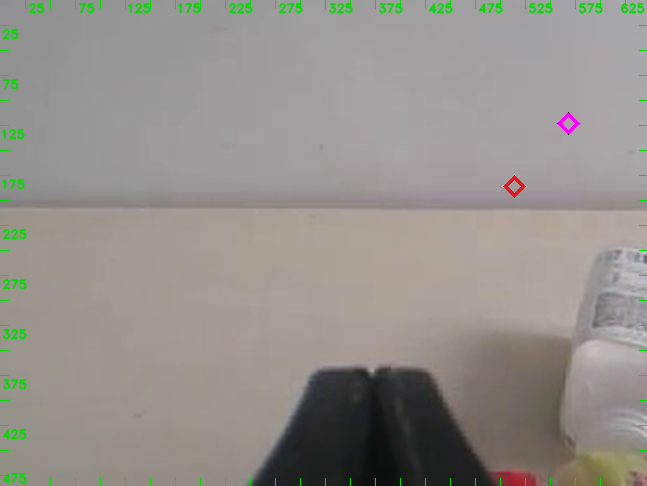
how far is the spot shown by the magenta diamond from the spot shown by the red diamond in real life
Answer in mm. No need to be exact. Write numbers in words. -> sixty-one millimetres
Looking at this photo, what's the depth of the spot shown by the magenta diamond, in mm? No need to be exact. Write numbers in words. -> seven hundred seventy-three millimetres
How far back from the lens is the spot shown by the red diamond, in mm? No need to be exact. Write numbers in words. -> seven hundred ninety millimetres
